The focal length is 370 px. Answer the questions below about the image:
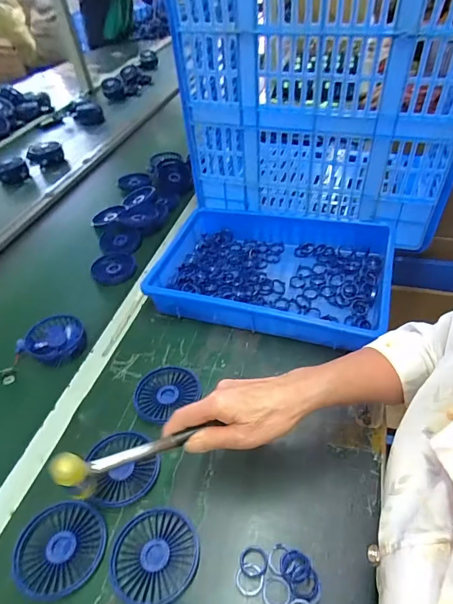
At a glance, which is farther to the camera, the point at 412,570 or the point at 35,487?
the point at 35,487

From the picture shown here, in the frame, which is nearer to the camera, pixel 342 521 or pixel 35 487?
pixel 342 521

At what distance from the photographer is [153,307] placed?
2.022 feet

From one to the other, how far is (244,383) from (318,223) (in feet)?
1.28

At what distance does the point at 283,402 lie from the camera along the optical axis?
34.4 centimetres

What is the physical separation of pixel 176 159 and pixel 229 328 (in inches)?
23.33

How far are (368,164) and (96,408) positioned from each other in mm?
556

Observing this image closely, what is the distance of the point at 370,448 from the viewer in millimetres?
423

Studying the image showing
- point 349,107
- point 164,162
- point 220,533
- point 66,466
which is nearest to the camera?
point 66,466

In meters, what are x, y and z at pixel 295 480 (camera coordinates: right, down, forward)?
(0.082, 0.210, 0.411)

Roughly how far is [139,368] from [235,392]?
9.07 inches

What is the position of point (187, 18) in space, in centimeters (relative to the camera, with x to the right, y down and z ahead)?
(-5.1, -39.2, 57.7)

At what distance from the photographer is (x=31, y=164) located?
112.4cm

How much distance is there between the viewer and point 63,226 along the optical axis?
925 mm

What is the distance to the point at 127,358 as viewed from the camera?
21.91 inches

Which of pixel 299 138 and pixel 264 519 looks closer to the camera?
pixel 264 519

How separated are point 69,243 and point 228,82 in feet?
1.67

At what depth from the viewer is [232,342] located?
0.57 m

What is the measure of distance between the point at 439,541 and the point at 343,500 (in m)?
0.17

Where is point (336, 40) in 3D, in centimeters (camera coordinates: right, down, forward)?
(15.2, -34.9, 54.2)

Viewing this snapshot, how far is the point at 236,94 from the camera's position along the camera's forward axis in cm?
69.5

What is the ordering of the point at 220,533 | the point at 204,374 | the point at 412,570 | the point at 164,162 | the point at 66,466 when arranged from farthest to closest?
the point at 164,162, the point at 204,374, the point at 220,533, the point at 66,466, the point at 412,570

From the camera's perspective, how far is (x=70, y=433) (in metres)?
0.47
